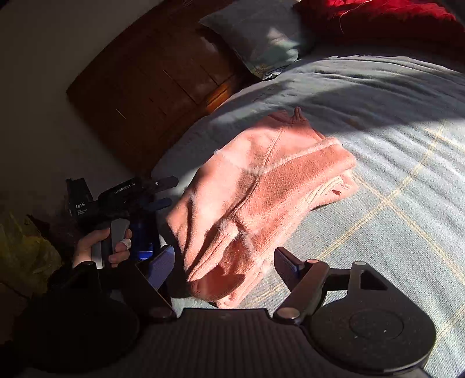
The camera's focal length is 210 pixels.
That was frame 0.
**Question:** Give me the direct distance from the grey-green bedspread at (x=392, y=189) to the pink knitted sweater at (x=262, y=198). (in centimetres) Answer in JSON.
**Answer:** {"answer_cm": 17.0}

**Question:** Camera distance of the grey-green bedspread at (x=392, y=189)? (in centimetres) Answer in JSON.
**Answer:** {"answer_cm": 20.9}

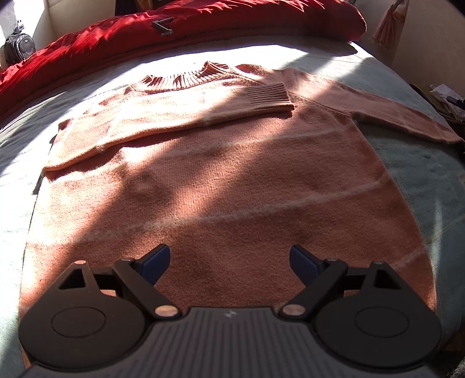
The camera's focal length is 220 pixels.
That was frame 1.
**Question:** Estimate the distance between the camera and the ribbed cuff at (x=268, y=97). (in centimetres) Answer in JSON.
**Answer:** {"answer_cm": 29.7}

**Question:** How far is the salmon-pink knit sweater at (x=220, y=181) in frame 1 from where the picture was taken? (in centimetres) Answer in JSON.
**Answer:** {"answer_cm": 22.1}

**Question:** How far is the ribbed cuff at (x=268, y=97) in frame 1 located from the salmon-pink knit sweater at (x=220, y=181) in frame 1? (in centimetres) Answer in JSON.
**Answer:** {"answer_cm": 16.7}

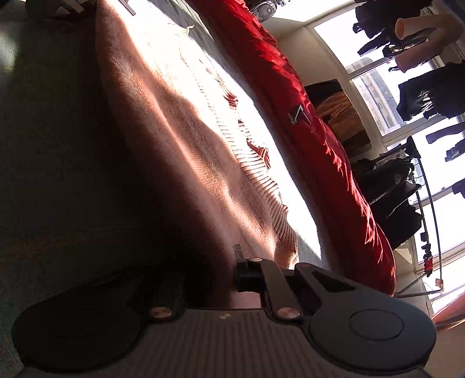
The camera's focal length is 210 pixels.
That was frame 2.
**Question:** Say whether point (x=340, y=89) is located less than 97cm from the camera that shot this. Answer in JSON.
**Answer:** {"answer": false}

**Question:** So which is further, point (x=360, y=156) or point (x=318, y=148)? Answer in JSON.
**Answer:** {"answer": "point (x=360, y=156)"}

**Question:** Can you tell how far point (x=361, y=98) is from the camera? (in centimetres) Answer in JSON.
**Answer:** {"answer_cm": 176.0}

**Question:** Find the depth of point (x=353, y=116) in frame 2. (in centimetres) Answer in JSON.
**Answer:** {"answer_cm": 136.8}

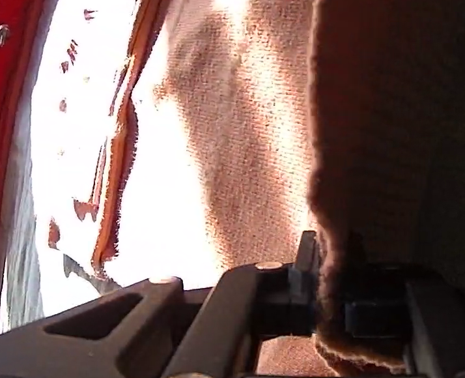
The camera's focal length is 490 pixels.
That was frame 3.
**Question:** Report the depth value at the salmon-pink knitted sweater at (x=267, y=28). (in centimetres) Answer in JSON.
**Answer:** {"answer_cm": 27.7}

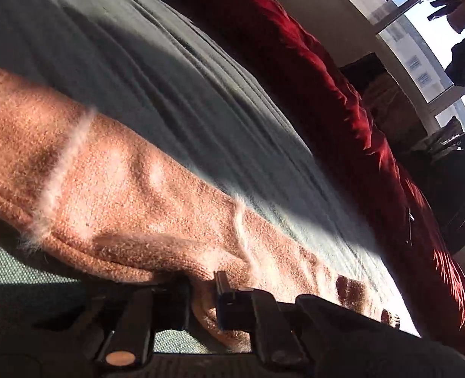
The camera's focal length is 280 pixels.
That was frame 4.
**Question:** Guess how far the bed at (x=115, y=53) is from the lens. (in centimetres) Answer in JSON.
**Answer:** {"answer_cm": 23.5}

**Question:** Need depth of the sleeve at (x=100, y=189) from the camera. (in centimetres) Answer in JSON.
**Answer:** {"answer_cm": 13.9}

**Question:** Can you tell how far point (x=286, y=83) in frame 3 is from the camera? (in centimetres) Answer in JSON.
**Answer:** {"answer_cm": 26.2}

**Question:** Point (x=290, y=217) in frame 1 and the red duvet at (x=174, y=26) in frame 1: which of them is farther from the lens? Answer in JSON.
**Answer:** {"answer": "red duvet at (x=174, y=26) in frame 1"}

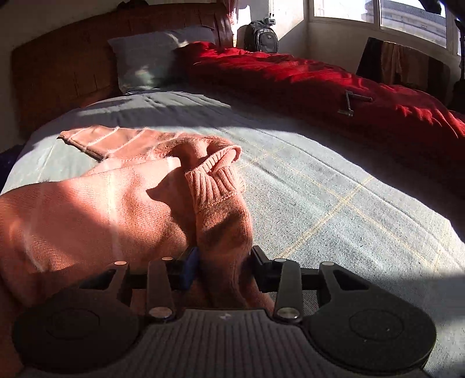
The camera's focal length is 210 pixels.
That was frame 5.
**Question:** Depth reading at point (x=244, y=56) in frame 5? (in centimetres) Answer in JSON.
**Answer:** {"answer_cm": 89.9}

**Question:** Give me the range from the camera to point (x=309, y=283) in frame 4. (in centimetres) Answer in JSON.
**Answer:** {"answer_cm": 24.8}

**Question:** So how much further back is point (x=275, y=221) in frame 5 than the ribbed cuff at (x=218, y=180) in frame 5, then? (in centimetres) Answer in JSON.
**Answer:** {"answer_cm": 4.5}

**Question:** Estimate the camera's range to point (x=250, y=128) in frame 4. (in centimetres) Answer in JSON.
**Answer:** {"answer_cm": 35.7}

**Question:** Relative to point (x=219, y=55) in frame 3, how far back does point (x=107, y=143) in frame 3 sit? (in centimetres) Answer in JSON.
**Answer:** {"answer_cm": 9.1}

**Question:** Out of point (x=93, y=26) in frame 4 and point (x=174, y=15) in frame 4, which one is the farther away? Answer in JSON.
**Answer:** {"answer": "point (x=174, y=15) in frame 4"}

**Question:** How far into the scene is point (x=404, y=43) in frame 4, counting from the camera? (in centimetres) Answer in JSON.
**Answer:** {"answer_cm": 173.5}

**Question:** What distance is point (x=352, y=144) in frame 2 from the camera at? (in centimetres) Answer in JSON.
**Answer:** {"answer_cm": 145.7}

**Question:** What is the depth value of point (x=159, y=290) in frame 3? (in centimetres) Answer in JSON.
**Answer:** {"answer_cm": 9.6}

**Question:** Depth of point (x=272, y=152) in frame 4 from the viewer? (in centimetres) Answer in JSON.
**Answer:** {"answer_cm": 36.6}

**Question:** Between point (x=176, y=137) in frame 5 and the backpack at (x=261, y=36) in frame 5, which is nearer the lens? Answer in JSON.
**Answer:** {"answer": "point (x=176, y=137) in frame 5"}

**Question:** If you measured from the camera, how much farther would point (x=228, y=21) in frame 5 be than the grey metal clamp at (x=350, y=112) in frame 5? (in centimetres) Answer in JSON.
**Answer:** {"answer_cm": 79.5}

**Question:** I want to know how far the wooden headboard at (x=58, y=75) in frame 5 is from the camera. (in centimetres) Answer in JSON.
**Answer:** {"answer_cm": 79.9}

